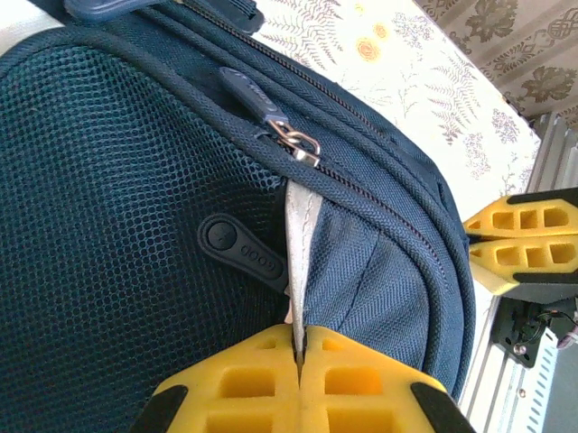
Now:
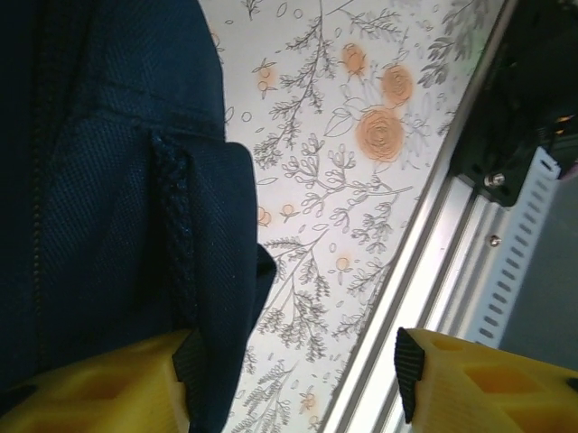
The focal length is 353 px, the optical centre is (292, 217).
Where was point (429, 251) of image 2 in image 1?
[481, 398]
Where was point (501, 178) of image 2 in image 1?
[524, 348]
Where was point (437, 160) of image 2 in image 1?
[482, 334]
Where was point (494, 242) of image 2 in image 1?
[522, 394]
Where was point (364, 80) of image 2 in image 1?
hidden
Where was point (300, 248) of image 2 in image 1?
hidden
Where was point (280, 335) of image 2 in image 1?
out of view
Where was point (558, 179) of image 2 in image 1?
[557, 347]
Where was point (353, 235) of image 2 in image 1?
hidden
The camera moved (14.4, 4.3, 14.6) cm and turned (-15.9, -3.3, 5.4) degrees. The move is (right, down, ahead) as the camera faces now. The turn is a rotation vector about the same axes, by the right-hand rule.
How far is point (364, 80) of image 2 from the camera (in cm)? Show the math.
Same point in image 1: hidden, so can't triangulate
Depth by eye: about 24.9 cm
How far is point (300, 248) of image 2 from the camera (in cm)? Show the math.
Same point in image 1: hidden, so can't triangulate
Depth by eye: about 23.4 cm
